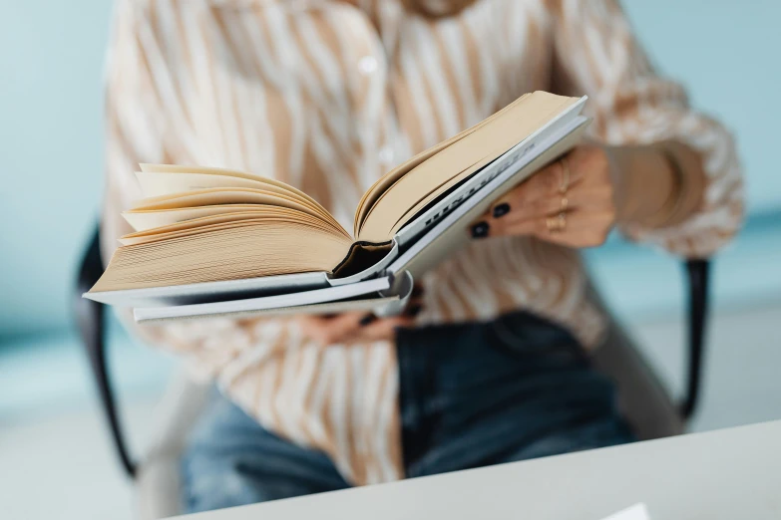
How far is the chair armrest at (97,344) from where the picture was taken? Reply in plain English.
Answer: The chair armrest at (97,344) is at a depth of 72.9 cm.
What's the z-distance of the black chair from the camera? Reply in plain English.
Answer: From the lens, the black chair is about 76.8 cm away.
